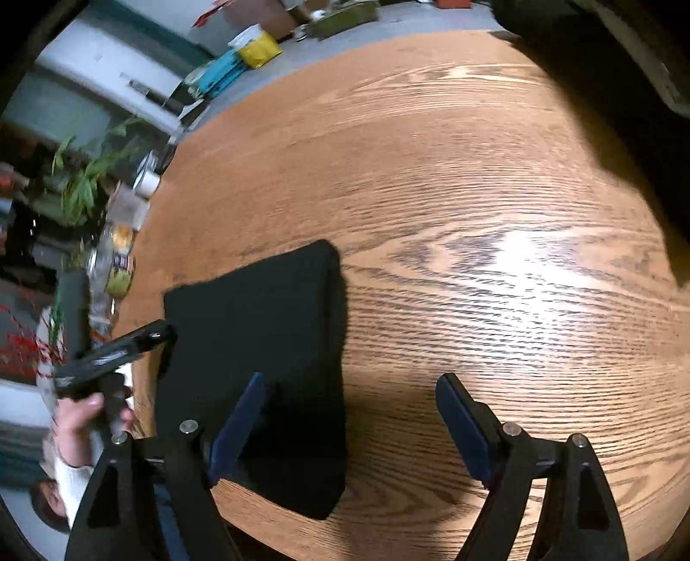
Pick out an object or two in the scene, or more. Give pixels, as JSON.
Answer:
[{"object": "black cloth", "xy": [258, 345]}]

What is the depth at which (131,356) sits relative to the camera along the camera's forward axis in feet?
0.68
